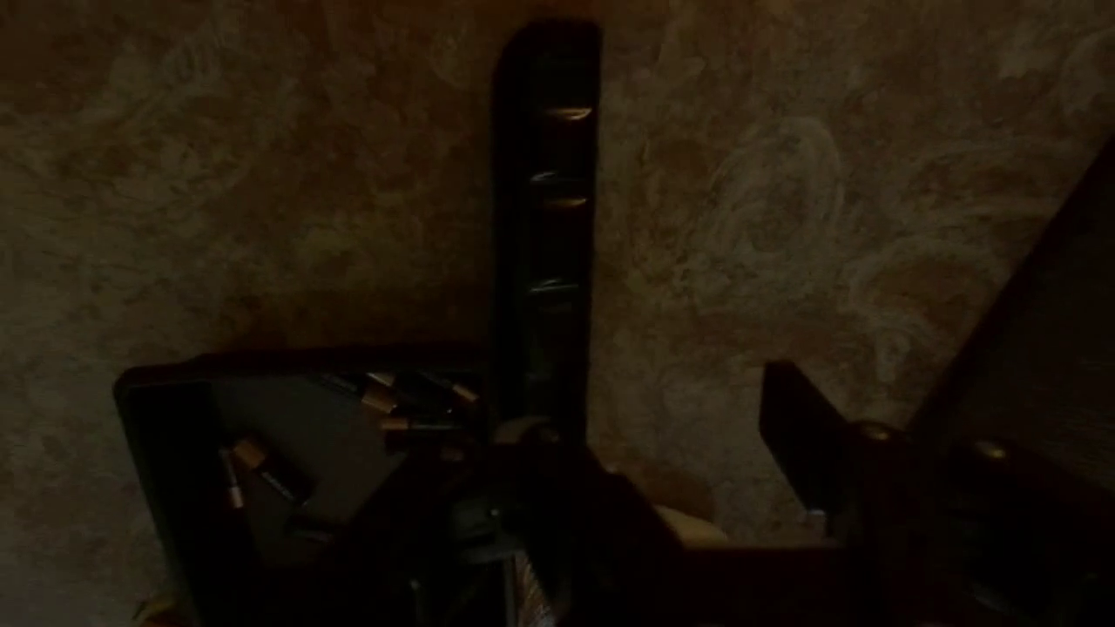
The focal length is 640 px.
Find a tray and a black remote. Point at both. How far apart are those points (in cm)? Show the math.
Tray: pixel (179, 461), depth ≈ 31.7 cm
Black remote: pixel (549, 235), depth ≈ 27.7 cm
Gap in the image plane ≈ 21.3 cm
Depth gap = 31.7 − 27.7 = 4.0 cm
Distance = √(gap in the image plane² + depth gap²) = √(21.3² + 4.0²) = 21.7 cm
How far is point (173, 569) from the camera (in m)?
0.322
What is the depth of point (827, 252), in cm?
32.3
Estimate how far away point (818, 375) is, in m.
0.351
